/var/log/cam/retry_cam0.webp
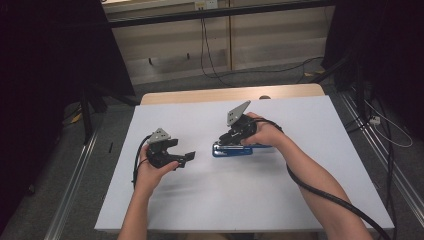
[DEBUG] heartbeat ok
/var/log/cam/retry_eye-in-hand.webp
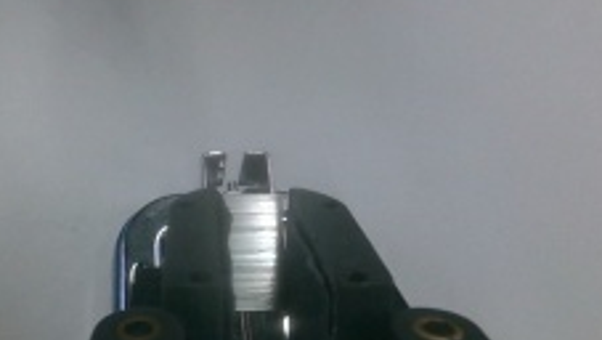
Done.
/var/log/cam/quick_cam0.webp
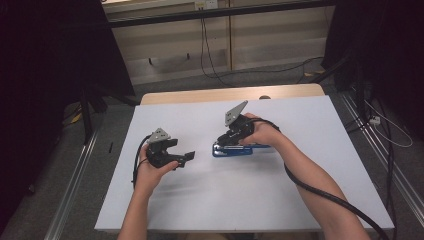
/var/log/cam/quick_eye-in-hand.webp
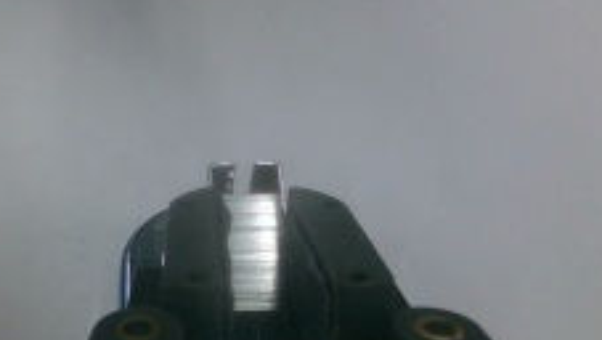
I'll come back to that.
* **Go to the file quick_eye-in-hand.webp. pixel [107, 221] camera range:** 14.9 cm
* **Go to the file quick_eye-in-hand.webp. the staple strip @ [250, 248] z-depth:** 9.5 cm
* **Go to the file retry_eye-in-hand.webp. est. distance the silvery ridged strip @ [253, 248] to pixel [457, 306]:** 8.4 cm
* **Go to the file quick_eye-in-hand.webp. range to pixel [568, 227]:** 16.9 cm
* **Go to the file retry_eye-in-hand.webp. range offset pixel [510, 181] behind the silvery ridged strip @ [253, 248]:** 9.0 cm
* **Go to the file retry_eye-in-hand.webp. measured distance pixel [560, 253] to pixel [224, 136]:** 10.1 cm
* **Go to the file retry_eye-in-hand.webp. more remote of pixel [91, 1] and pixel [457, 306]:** pixel [91, 1]
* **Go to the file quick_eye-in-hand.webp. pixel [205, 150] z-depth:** 16.6 cm
